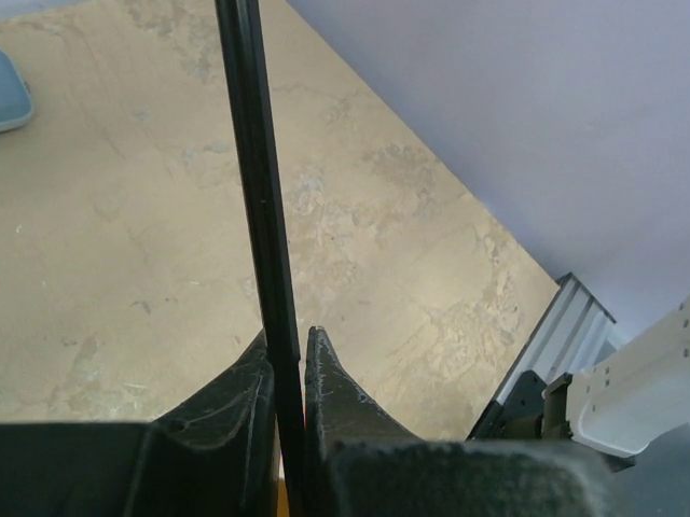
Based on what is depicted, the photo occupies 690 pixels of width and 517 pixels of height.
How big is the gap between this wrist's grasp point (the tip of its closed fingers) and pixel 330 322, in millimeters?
362

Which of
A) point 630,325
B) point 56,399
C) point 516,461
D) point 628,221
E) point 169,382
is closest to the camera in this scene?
point 516,461

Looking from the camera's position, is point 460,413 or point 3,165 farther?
point 460,413

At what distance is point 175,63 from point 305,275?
31.2cm

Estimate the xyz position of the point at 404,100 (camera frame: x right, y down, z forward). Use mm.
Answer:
(93, -248, 732)

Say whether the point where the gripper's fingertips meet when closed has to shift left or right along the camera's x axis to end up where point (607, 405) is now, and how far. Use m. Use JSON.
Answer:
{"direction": "right", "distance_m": 0.224}

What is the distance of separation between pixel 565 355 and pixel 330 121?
452 mm

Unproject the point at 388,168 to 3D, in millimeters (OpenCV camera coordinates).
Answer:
(60, -125, 648)

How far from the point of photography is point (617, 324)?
0.71 m

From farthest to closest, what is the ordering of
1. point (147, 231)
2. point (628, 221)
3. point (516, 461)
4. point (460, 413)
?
point (628, 221)
point (460, 413)
point (147, 231)
point (516, 461)

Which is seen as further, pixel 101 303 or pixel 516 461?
pixel 101 303

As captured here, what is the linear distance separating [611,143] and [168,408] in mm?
583

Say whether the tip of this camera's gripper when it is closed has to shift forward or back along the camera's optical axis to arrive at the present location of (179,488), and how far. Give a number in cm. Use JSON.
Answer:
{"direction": "back", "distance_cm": 10.7}

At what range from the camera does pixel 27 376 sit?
14.25 inches

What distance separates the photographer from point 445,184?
0.69m

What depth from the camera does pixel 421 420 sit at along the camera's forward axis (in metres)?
0.51

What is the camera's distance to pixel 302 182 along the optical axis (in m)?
0.57

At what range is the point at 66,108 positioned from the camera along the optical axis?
18.67 inches

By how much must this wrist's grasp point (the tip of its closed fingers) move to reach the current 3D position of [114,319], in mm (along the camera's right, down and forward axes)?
(-195, 30, 262)

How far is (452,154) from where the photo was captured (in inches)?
28.77

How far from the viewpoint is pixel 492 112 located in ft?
2.14

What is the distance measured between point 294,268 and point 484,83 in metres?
0.37

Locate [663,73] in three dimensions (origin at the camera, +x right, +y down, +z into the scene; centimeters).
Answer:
(34.2, -19.9, 51.1)

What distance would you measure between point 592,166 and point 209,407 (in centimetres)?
64.5

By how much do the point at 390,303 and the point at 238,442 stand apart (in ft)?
1.62

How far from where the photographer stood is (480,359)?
580mm

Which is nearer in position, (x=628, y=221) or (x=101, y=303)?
(x=101, y=303)
